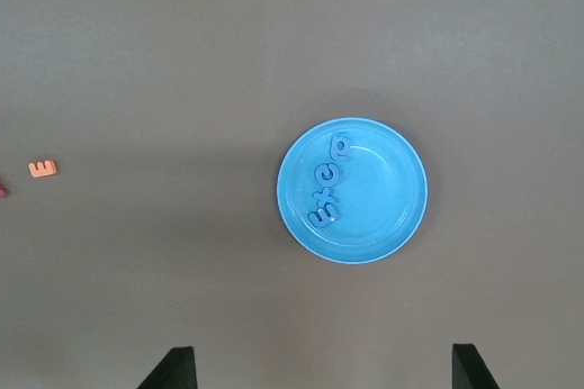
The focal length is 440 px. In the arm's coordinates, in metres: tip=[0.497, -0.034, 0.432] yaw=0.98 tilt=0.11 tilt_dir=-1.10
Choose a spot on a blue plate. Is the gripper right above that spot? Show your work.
Blue plate: at (351, 180)
Going straight down, the gripper lands at: (359, 169)
Error right in the picture ≈ -0.010 m
Error up in the picture ≈ -0.014 m
Picture right, in the arm's axes = (cos(yaw), sin(yaw)) = (cos(0.98), sin(0.98)) = (0.557, 0.830)
Picture up, in the arm's axes = (-sin(yaw), cos(yaw)) = (-0.830, 0.557)
Move = error right × picture right + error up × picture up = -0.010 × (0.557, 0.830) + (-0.014) × (-0.830, 0.557) = (0.006, -0.016) m
New position = tip + move = (0.497, -0.034) + (0.006, -0.016) = (0.503, -0.050) m
Distance to move = √(0.006² + (-0.016)²) = 0.017 m
Lined up (within 0.02 m)? 0.017 < 0.02, so yes
